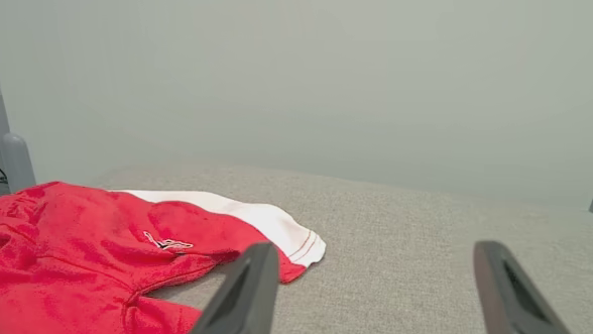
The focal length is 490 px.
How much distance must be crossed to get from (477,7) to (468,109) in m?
0.141

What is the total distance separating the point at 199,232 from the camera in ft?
1.174

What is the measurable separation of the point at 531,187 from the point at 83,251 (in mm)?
658

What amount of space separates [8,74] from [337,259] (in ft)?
2.369

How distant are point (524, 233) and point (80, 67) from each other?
0.704 meters

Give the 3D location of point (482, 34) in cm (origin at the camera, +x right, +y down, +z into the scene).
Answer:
(25.8, -18.5, 67.5)

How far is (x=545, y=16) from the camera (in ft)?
2.121

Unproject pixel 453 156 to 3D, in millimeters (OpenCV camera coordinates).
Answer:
(244, -18, 749)

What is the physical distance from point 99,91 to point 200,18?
207 mm

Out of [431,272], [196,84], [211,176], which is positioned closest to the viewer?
[431,272]

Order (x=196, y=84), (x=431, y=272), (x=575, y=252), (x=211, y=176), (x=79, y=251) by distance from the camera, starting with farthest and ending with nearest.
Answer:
1. (x=196, y=84)
2. (x=211, y=176)
3. (x=575, y=252)
4. (x=431, y=272)
5. (x=79, y=251)

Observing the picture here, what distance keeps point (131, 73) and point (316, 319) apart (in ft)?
2.041

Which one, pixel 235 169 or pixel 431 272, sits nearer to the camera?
pixel 431 272

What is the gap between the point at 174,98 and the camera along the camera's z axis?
816 mm

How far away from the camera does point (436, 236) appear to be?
39.0 centimetres

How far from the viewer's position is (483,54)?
0.684 metres

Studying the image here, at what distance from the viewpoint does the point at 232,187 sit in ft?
1.565

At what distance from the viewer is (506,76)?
68.7 centimetres

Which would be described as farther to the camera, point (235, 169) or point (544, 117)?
point (544, 117)

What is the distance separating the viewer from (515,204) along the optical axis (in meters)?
0.466

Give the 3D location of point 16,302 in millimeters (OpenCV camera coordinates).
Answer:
(-143, 71, 276)

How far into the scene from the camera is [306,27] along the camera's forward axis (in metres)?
0.729

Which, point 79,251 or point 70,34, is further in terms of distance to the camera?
point 70,34
